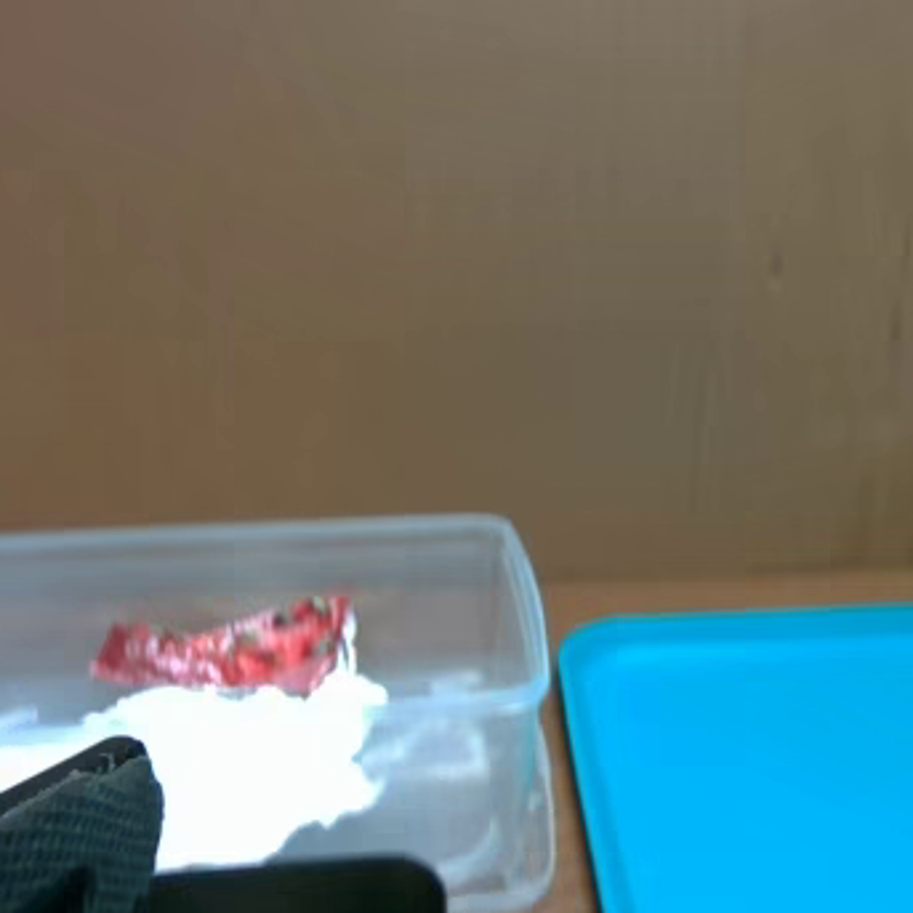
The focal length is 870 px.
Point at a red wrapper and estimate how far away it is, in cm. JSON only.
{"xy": [283, 648], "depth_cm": 48.1}
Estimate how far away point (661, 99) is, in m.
0.556
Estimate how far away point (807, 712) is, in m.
0.504
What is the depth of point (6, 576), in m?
0.454
